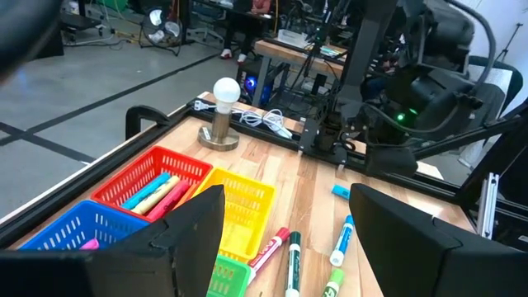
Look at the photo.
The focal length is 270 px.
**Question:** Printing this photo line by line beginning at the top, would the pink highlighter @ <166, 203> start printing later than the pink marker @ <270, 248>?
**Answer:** no

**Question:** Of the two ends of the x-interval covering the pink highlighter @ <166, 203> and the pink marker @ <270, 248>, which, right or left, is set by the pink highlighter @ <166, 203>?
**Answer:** left

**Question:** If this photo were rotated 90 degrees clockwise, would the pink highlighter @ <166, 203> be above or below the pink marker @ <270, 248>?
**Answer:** above

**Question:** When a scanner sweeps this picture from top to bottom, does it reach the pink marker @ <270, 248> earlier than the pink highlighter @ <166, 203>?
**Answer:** no

